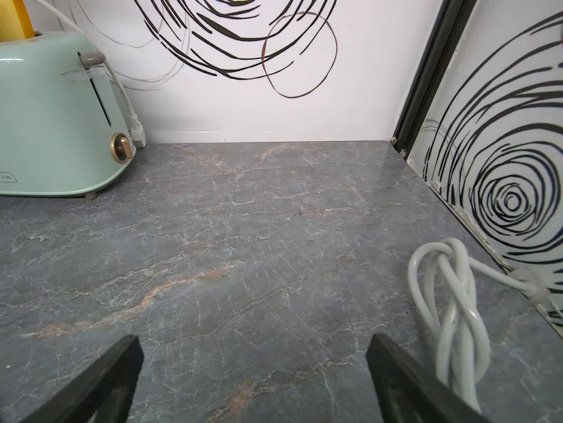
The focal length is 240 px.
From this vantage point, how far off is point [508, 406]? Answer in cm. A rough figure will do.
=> About 17 centimetres
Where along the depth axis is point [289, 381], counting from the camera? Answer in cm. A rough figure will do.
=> About 17 centimetres
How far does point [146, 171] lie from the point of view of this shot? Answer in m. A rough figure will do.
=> About 0.35 metres
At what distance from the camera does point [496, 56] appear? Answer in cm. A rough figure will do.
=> About 33 centimetres
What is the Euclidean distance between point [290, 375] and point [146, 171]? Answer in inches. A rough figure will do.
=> About 13 inches
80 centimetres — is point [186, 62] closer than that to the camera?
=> Yes
